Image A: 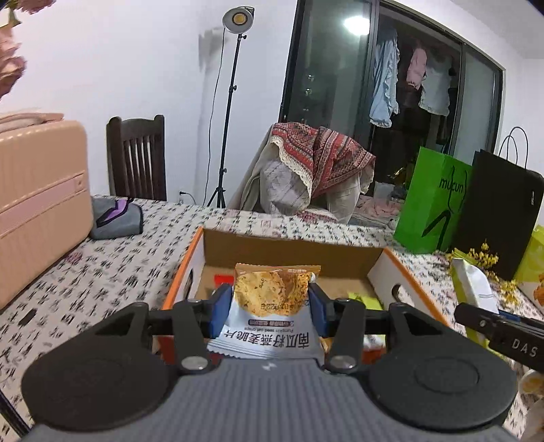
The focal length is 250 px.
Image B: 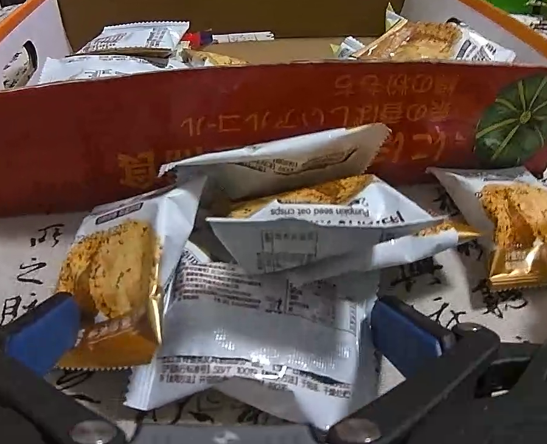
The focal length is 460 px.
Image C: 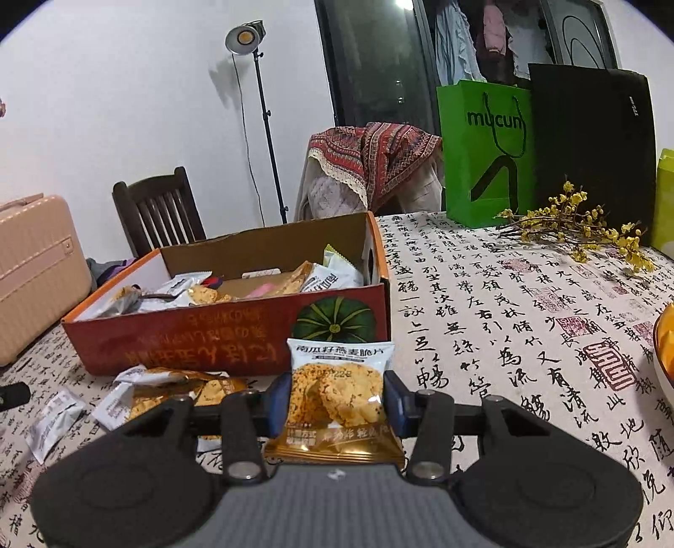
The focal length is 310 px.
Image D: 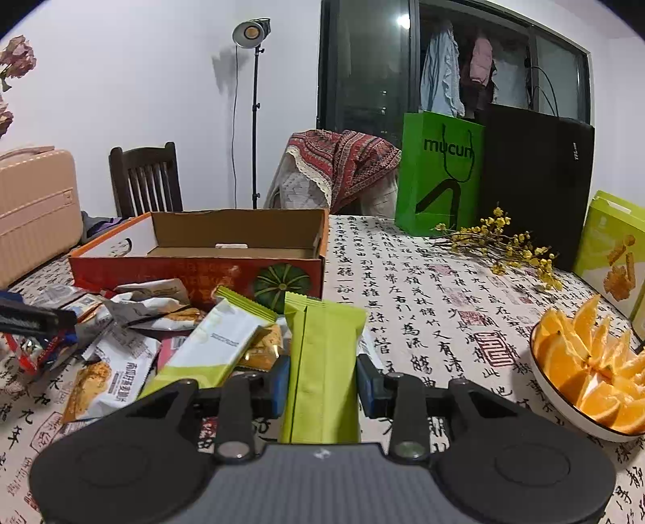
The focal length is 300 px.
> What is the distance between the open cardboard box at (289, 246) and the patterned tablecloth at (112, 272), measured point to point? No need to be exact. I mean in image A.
30 cm
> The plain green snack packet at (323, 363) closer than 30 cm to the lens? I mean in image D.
yes
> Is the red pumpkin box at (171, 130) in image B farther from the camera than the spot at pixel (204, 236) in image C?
no
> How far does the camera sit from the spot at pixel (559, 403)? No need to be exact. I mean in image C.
16 cm
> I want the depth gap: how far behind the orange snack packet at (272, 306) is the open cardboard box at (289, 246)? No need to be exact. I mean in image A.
28 cm
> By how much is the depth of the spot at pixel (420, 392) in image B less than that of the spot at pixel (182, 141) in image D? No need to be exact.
114 cm
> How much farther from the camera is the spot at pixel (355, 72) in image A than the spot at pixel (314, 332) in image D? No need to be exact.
157 cm
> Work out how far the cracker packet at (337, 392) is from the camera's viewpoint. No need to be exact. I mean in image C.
13 cm
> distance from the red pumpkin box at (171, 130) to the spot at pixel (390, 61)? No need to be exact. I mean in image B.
9 cm
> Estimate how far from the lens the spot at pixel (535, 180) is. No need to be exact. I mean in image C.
48 cm
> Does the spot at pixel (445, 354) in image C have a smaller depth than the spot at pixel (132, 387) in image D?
no
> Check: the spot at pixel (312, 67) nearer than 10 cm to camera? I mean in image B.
no
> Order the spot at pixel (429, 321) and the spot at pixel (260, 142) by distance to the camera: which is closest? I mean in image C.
the spot at pixel (429, 321)
